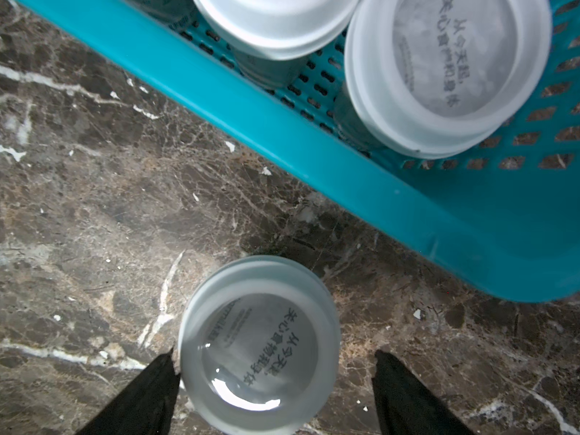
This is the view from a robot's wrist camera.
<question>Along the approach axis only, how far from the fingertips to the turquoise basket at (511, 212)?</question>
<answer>In the pointing direction, the distance still to close between the jaws and the turquoise basket at (511, 212) is 1.7 centimeters.</answer>
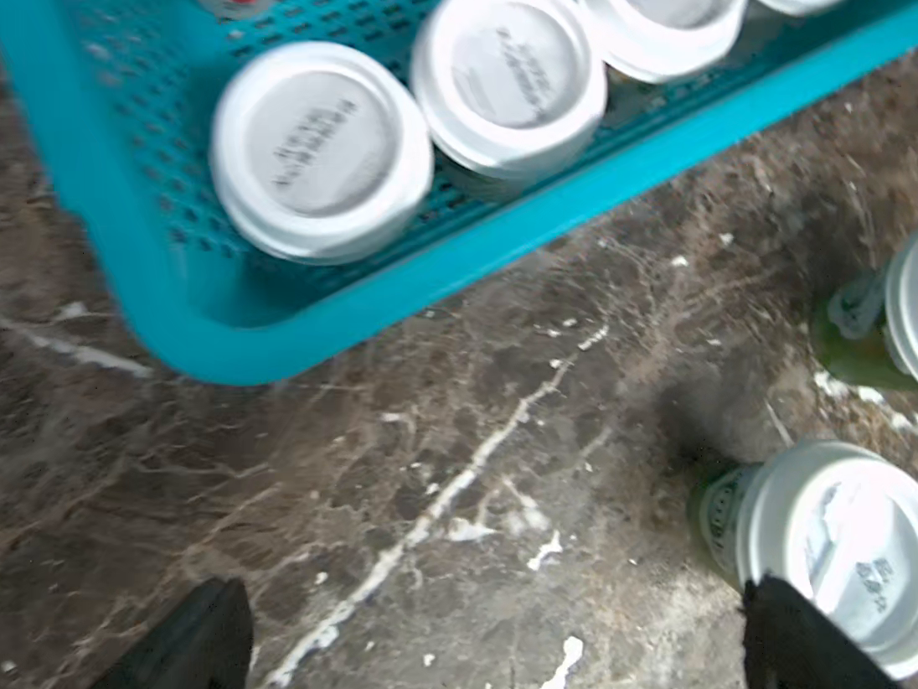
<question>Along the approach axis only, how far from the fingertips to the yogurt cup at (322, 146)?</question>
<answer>In the pointing direction, the distance still to close between the jaws and the yogurt cup at (322, 146) is 13.0 centimeters.</answer>
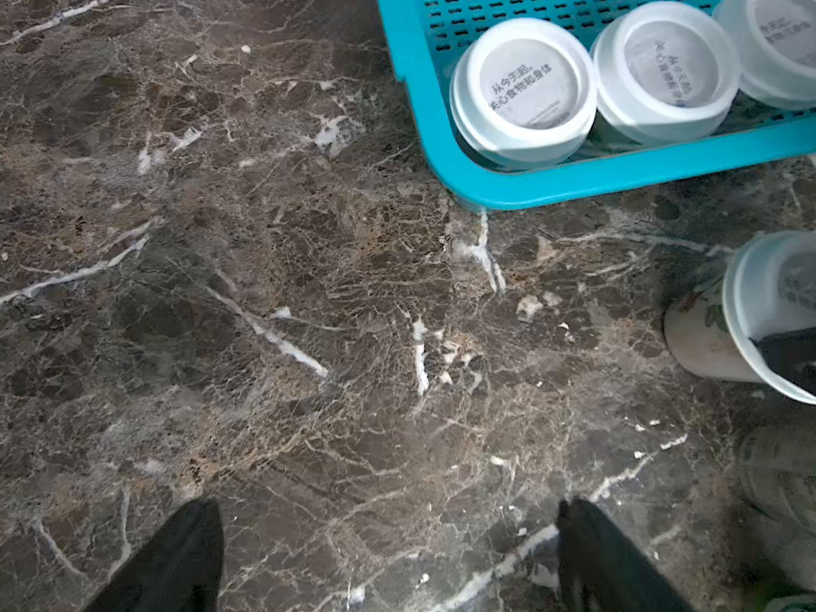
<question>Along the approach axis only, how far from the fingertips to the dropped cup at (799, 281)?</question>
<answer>In the pointing direction, the distance still to close between the jaws and the dropped cup at (799, 281) is 11.2 centimeters.</answer>
